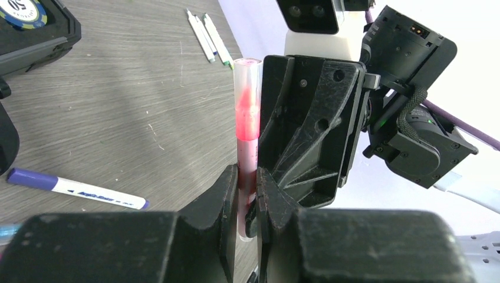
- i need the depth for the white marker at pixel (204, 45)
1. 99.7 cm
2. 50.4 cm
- 2. 50.4 cm
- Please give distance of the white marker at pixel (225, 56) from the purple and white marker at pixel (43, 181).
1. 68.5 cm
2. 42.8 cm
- 2. 42.8 cm
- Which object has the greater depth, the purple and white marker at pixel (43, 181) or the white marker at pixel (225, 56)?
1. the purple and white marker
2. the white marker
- 2. the white marker
